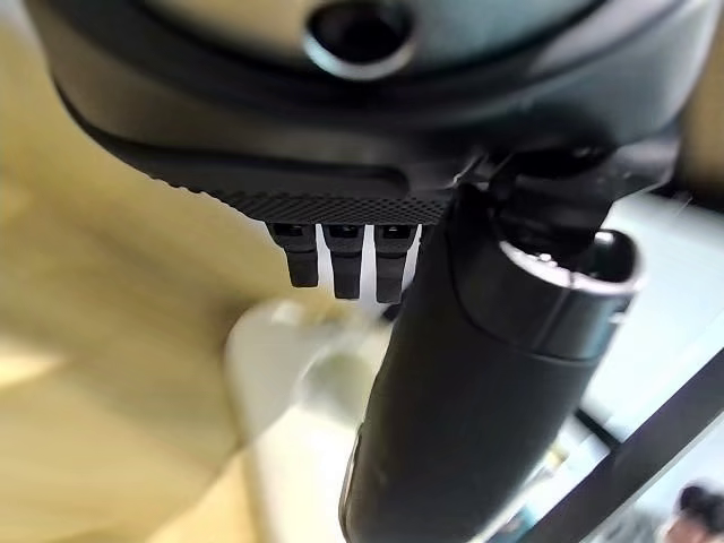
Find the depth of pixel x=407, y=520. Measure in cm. 8.0
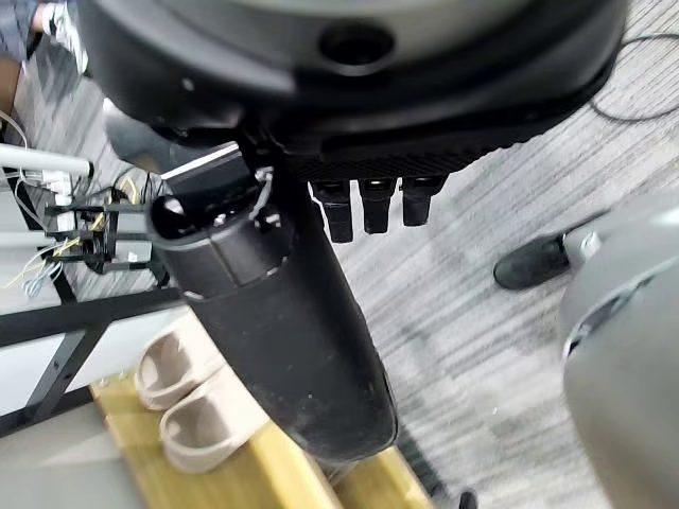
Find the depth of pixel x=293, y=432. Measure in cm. 8.8
